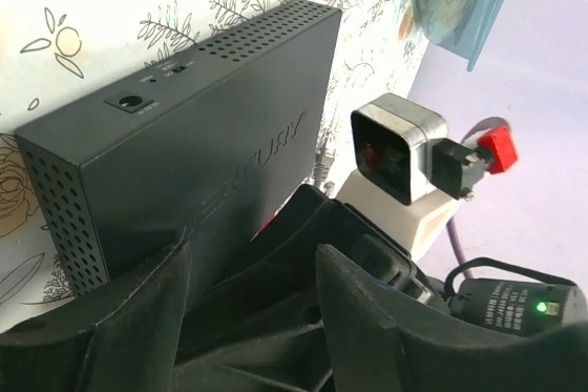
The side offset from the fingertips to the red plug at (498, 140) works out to 10.8 cm right.
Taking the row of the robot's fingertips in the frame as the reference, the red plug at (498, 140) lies above it.
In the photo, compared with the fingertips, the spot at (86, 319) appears lower.
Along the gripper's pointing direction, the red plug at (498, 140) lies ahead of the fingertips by 5.3 cm.
